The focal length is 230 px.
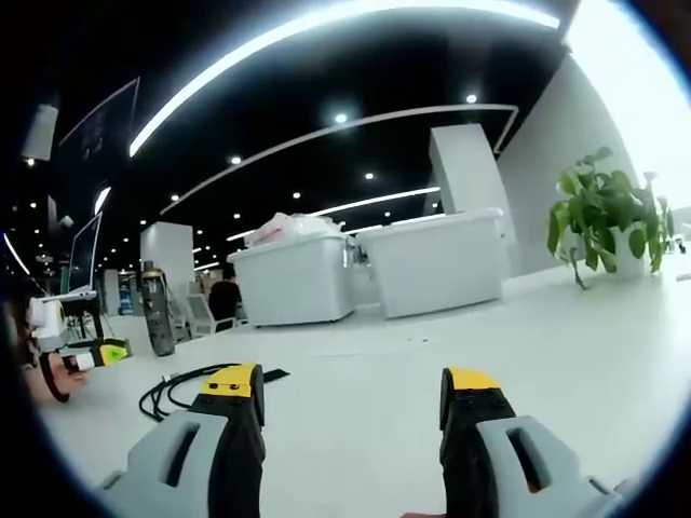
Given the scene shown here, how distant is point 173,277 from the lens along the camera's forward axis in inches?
137.79

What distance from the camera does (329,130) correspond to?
248.7 centimetres

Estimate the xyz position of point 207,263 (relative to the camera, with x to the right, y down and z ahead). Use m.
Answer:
(-3.849, 0.113, 4.981)

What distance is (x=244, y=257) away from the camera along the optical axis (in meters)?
0.702

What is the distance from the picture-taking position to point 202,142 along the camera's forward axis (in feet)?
7.514

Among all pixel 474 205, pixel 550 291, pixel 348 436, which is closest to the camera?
pixel 348 436

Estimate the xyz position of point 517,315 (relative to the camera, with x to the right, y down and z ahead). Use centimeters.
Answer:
(30.9, 10.8, 35.0)

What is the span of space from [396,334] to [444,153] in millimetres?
2676

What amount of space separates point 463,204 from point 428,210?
2.631 m

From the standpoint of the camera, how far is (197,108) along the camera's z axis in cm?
170.3

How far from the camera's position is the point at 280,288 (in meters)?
0.686

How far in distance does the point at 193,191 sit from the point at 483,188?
177.61 inches

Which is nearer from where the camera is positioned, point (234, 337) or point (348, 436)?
point (348, 436)

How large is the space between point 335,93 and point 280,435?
2856mm

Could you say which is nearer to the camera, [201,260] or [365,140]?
[365,140]

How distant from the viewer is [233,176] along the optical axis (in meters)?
3.374

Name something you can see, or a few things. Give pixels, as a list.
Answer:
- cable (174, 382)

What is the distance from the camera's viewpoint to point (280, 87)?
1865 mm
